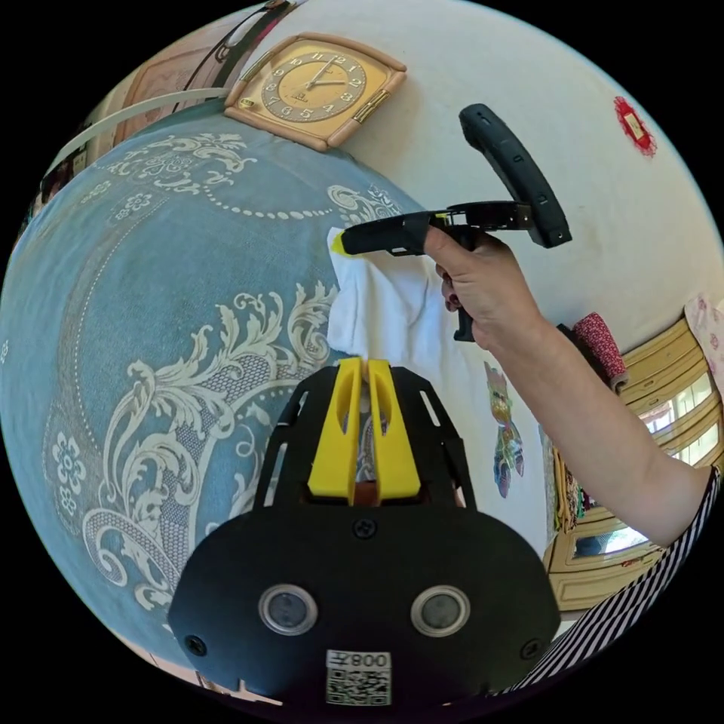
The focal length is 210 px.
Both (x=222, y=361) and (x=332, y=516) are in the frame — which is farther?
(x=222, y=361)

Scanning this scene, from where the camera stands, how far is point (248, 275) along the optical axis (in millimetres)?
159

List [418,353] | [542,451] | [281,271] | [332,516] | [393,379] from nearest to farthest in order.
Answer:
[332,516], [393,379], [281,271], [418,353], [542,451]

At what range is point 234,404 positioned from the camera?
0.403 ft

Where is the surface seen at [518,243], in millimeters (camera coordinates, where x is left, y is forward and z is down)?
(-557, 574, -455)

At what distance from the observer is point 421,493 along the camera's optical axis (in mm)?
62

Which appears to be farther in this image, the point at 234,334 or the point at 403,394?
the point at 234,334

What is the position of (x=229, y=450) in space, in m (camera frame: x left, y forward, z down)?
(0.086, 0.111, 0.051)

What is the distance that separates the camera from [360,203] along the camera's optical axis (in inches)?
12.70

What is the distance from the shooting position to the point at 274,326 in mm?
159

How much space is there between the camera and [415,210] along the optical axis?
18.61 inches

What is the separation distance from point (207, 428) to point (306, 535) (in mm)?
105

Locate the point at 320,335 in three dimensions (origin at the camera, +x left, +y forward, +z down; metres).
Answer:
(0.040, 0.181, -0.029)

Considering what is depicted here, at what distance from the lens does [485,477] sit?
0.25m

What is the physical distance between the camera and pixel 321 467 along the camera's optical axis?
0.07 meters

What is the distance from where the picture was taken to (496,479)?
271 mm

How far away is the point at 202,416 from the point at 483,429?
0.34 metres

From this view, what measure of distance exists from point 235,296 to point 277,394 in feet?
0.29

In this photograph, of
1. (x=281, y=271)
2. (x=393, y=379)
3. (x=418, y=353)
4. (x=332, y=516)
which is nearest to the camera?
(x=332, y=516)

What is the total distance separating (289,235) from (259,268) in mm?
67

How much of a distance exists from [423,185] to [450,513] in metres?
0.76

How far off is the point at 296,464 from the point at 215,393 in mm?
92

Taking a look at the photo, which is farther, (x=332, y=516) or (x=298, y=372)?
(x=298, y=372)
